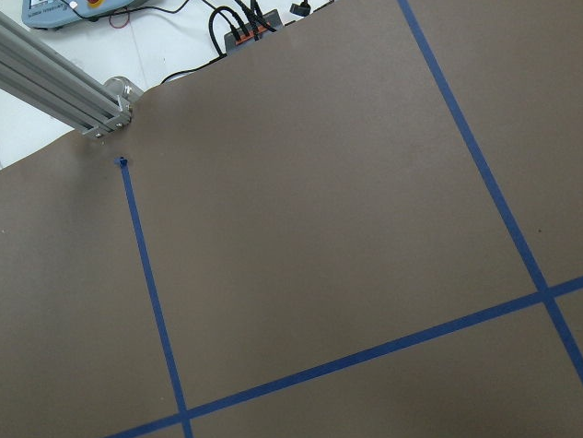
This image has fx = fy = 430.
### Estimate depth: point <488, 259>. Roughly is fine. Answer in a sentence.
The distance from the camera to point <488, 259> is 42 cm.

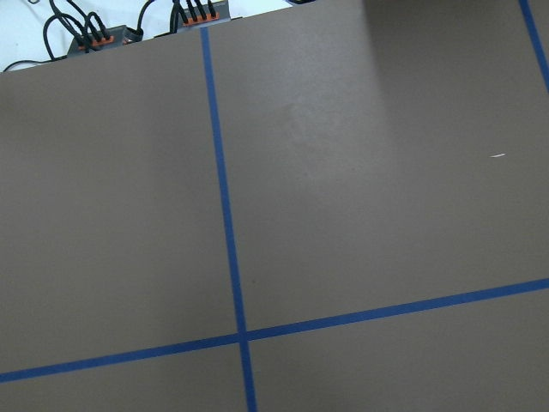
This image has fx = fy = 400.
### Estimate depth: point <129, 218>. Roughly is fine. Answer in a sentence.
The distance from the camera to point <129, 218> is 49 cm.

